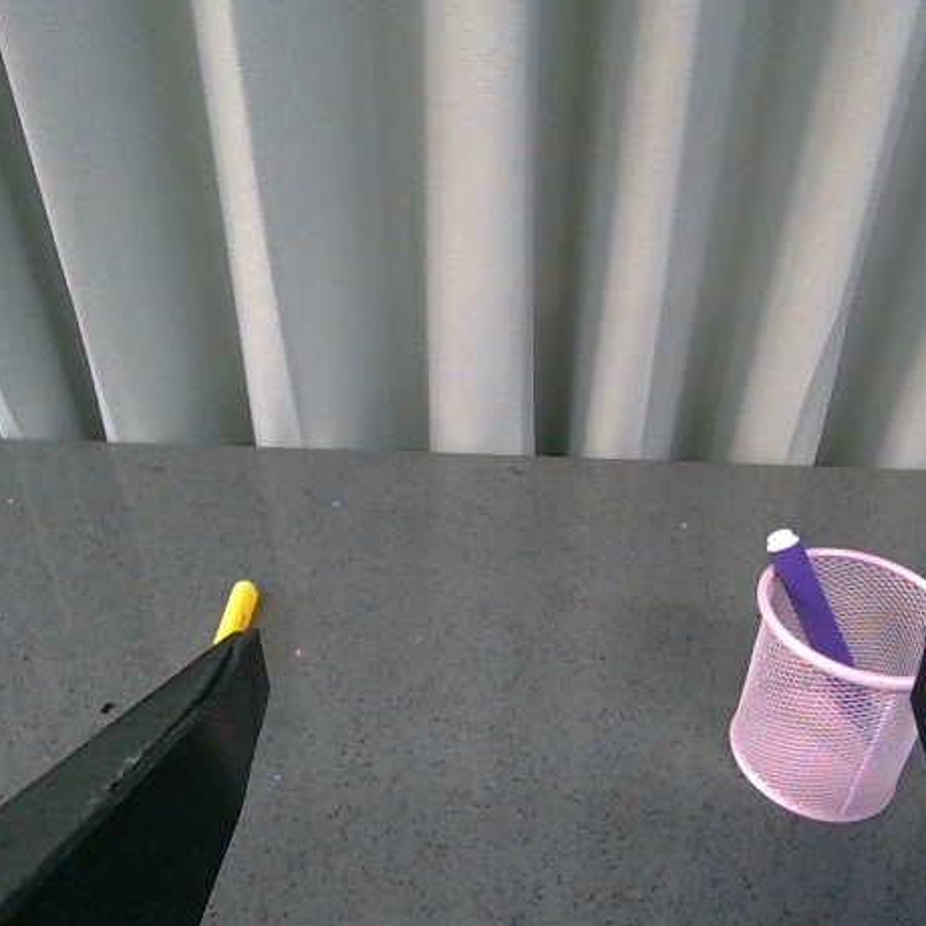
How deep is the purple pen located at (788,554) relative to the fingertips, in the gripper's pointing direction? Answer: Approximately 22.2 centimetres
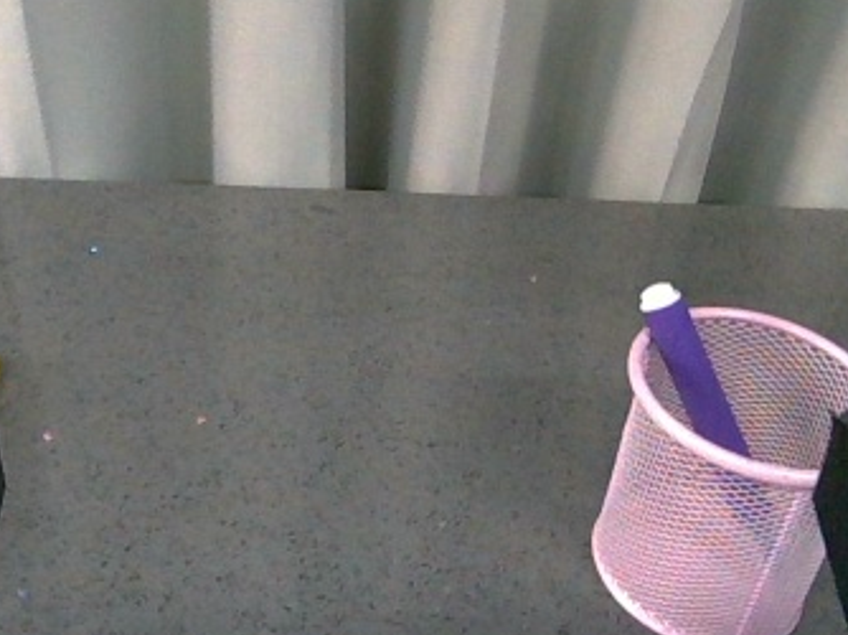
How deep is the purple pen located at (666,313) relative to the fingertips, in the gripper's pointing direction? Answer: Approximately 22.2 centimetres
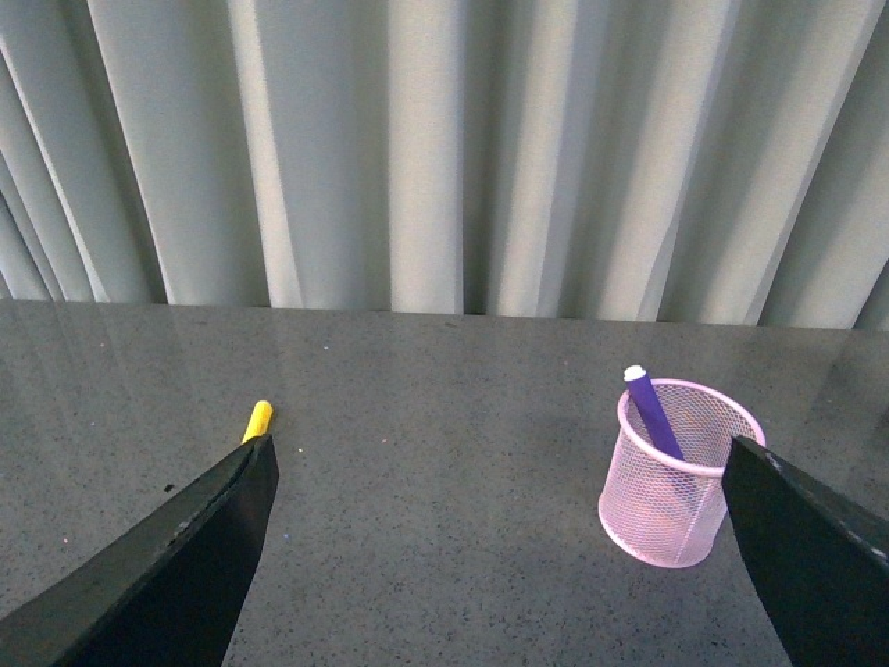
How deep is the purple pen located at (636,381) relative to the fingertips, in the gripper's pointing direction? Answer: Approximately 22.2 centimetres
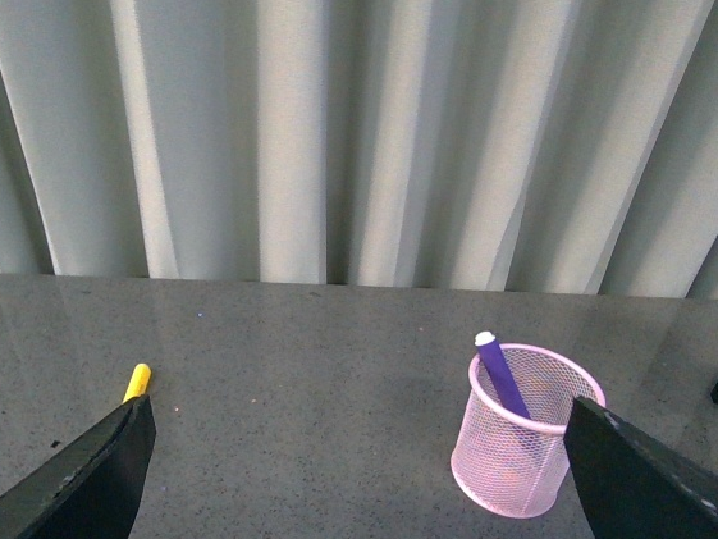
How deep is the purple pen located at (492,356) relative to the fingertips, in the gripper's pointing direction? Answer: Approximately 21.8 centimetres
